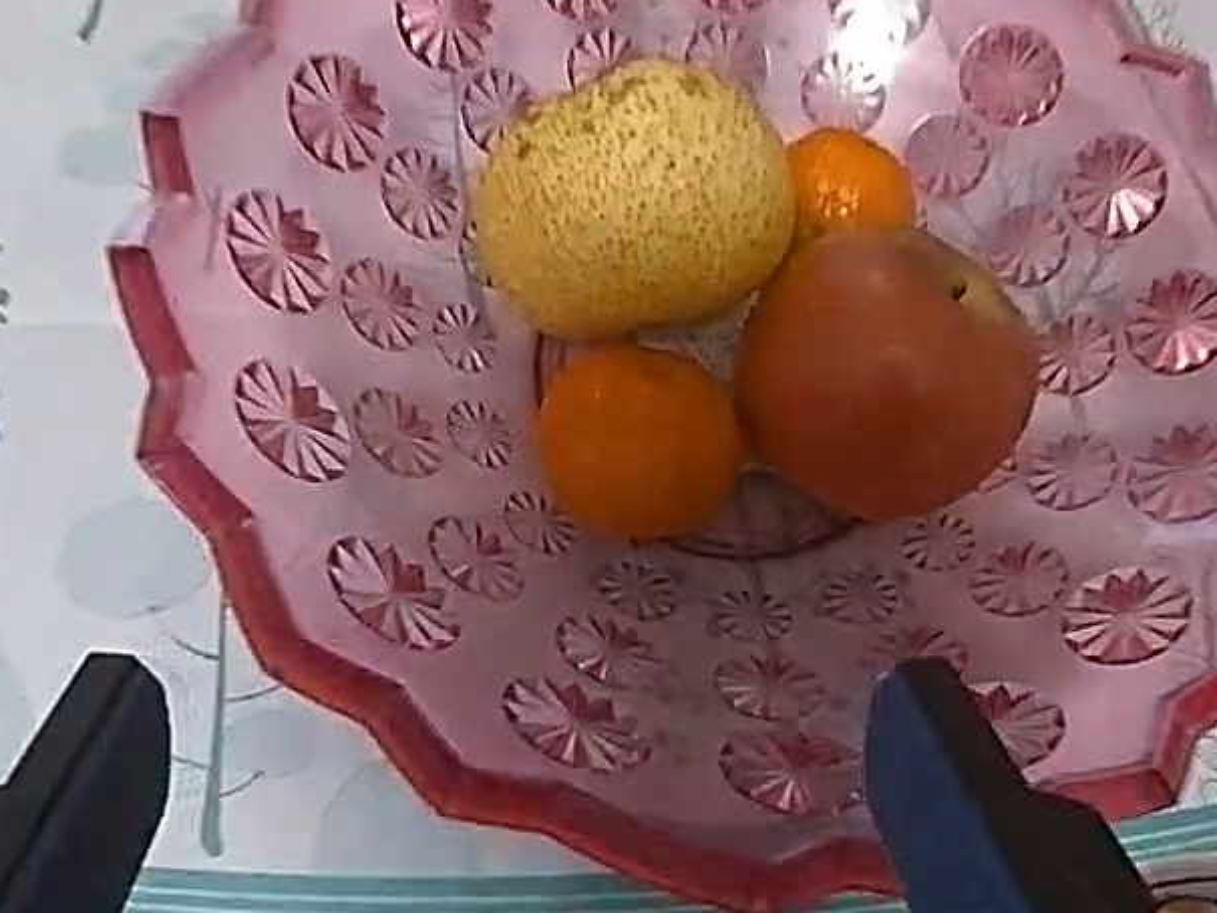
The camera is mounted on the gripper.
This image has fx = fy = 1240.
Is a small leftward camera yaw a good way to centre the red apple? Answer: No
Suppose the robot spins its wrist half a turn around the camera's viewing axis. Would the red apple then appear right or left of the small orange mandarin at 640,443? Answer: Left
